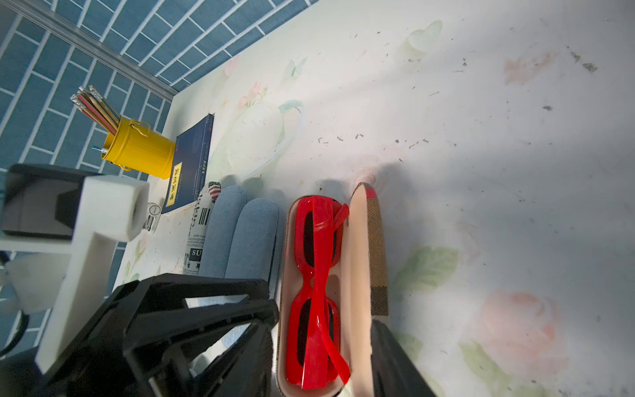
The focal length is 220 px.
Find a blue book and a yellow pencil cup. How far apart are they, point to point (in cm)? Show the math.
Blue book: pixel (186, 184), depth: about 45.5 cm
Yellow pencil cup: pixel (140, 149), depth: about 48.0 cm
Gap across the image: about 13.5 cm
Depth gap = 48.0 - 45.5 = 2.5 cm
Distance = sqrt(gap across the image^2 + depth gap^2) = sqrt(13.5^2 + 2.5^2) = 13.7 cm
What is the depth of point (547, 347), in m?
0.134
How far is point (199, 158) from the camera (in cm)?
45.2
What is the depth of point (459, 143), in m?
0.192
